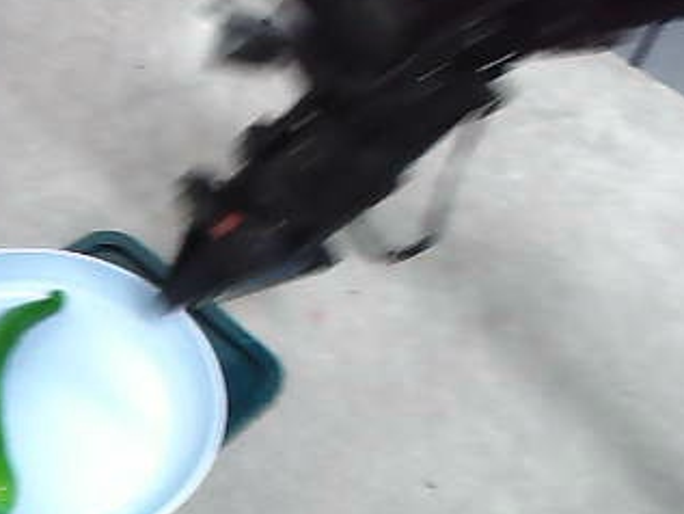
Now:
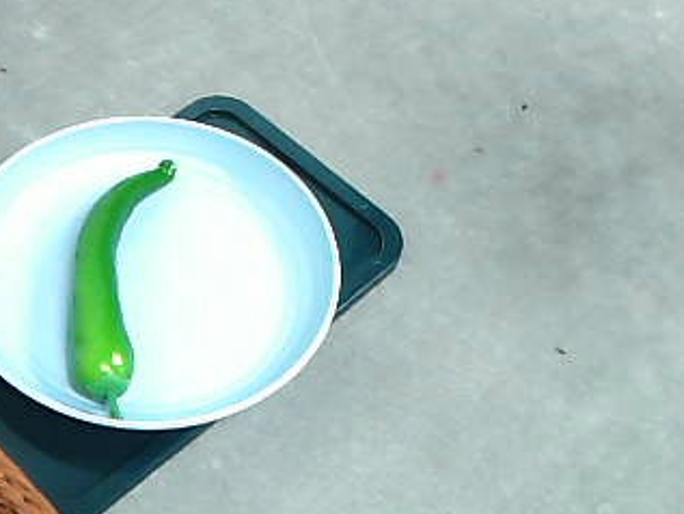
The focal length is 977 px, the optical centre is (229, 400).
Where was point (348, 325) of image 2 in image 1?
[232, 456]
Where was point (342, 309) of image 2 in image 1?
[227, 441]
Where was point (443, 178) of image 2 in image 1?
[322, 317]
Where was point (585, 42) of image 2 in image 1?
[450, 197]
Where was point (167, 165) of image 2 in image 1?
[55, 295]
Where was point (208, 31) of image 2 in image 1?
[101, 169]
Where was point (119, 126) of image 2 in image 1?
[12, 256]
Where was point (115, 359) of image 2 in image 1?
out of view
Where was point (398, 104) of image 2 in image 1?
hidden
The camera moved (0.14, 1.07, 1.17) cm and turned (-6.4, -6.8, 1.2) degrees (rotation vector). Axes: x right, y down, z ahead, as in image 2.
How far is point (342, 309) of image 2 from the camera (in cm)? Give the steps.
Same point in image 1: (227, 441)
Lens distortion: small
Corrected for the turn = (227, 441) rotated by (6.4, 6.8, -1.2) degrees = (343, 330)
Parallax in y = 330 - 309 = 21 px
Pixels from centre = 330 - 400 = -70 px
Depth = (focal length * move down - pixels from centre * move ahead) / parallax = (977 * 1.07 - (-70) * 1.17) / 21 = (1045.39 - (-81.9)) / 21 = 1127.29 / 21 = 53.7 cm
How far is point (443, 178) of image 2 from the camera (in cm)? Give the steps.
Same point in image 1: (322, 317)
Lens distortion: small
Corrected for the turn = (322, 317) rotated by (6.4, 6.8, -1.2) degrees = (441, 200)
Parallax in y = 200 - 178 = 22 px
Pixels from centre = 200 - 400 = -200 px
Depth = (focal length * move down - pixels from centre * move ahead) / parallax = (977 * 1.07 - (-200) * 1.17) / 22 = (1045.39 - (-234)) / 22 = 1279.39 / 22 = 58.2 cm
